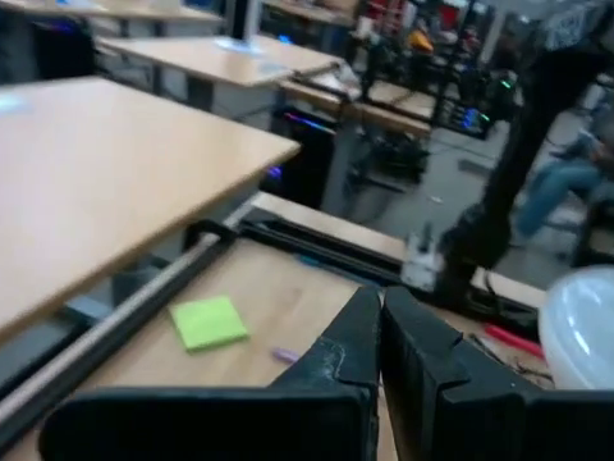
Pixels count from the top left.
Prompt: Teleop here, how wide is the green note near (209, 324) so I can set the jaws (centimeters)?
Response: 7.5 centimeters

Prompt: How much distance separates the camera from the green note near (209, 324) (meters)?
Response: 0.512 meters

